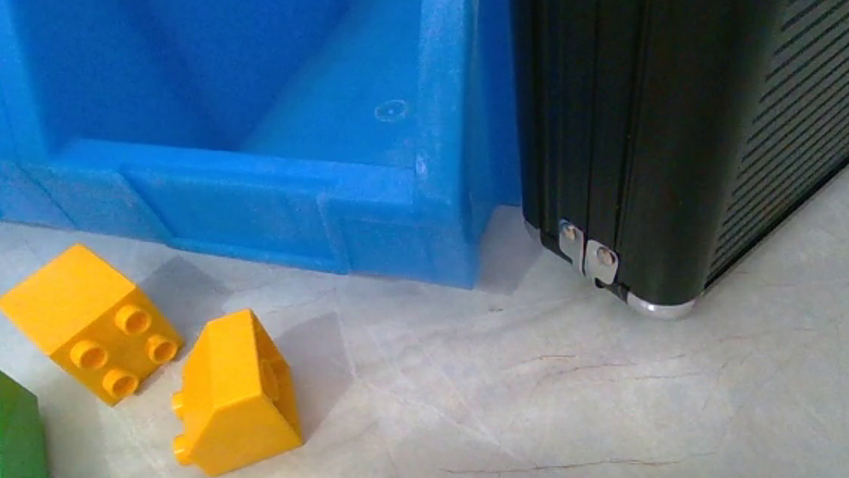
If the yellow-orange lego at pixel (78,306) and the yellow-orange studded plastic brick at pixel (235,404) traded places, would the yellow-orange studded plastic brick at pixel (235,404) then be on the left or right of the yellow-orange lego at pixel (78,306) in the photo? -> left
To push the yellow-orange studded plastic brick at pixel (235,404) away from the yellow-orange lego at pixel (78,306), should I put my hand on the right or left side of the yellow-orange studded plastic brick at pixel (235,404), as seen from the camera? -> left
